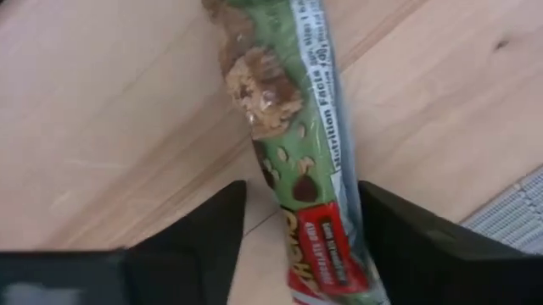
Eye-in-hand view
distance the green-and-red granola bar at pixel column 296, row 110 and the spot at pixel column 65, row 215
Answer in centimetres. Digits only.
9.8

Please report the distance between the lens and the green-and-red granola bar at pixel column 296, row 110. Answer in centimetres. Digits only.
7.6

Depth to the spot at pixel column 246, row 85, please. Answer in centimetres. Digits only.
7.6

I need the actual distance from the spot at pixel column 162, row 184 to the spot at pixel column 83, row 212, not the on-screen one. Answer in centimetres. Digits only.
3.3

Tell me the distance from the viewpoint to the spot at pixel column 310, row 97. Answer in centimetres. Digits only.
7.5

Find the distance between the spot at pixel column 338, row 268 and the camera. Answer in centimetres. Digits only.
8.9

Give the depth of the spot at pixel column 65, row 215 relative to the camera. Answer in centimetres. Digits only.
10.5

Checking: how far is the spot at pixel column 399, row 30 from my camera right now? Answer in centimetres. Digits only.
9.2

